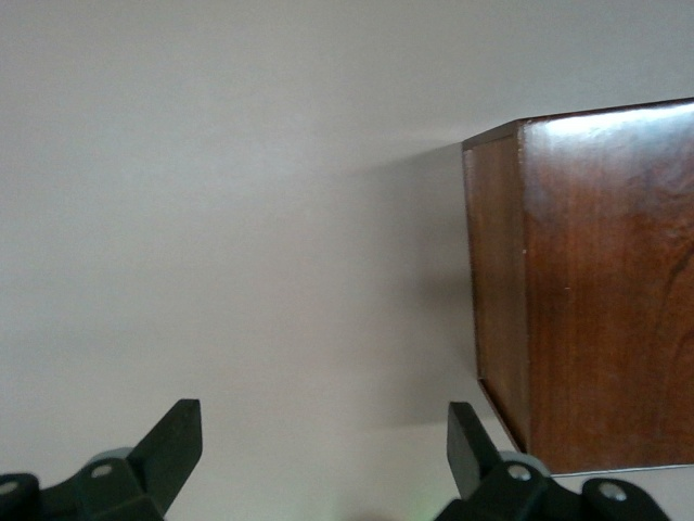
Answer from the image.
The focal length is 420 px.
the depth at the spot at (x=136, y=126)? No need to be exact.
around 569 mm
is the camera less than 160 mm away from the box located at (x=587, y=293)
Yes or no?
no
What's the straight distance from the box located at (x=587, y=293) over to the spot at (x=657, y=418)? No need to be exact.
around 145 mm
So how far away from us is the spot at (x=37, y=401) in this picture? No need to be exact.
around 652 mm
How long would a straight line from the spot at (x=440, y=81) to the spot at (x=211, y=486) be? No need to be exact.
around 697 mm
